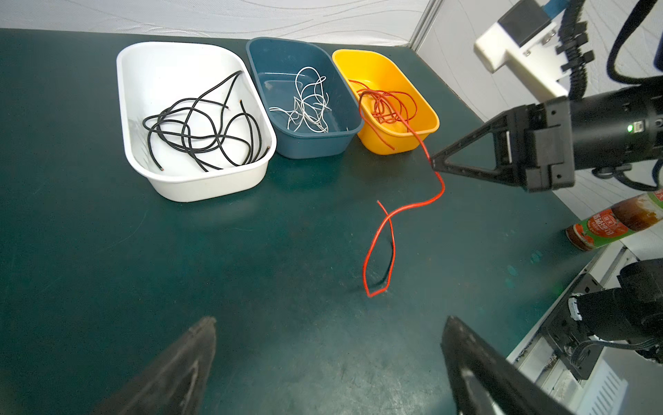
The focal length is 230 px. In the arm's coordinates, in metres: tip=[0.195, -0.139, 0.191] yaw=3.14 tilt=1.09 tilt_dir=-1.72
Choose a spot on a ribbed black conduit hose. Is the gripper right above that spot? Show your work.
Ribbed black conduit hose: at (575, 61)
Going straight down, the gripper lands at: (276, 357)
Gap right in the image: about 0.195 m
Gap up in the image: about 0.179 m
Image right, in the arm's axes = (cos(yaw), sin(yaw)) = (cos(3.14), sin(3.14)) = (-1.000, 0.002)
Image up, in the arm's axes = (-sin(yaw), cos(yaw)) = (-0.002, -1.000)
Move = gap right * image right + gap up * image up = 0.195 * (-1.000, 0.002) + 0.179 * (-0.002, -1.000) = (-0.195, -0.179) m
Goal = tip + move = (0.195, -0.139) + (-0.195, -0.179) = (0.000, -0.318) m
Distance to move = sqrt((-0.195)^2 + (-0.179)^2) = 0.265 m
Lined up (within 0.02 m)? 0.265 >= 0.02, so no
